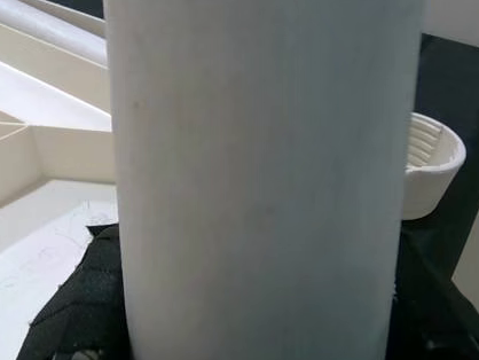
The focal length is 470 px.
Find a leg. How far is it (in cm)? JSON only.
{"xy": [258, 192], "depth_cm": 5.3}
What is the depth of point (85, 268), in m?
0.07
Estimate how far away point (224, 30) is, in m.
0.05
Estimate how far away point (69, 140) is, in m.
0.24
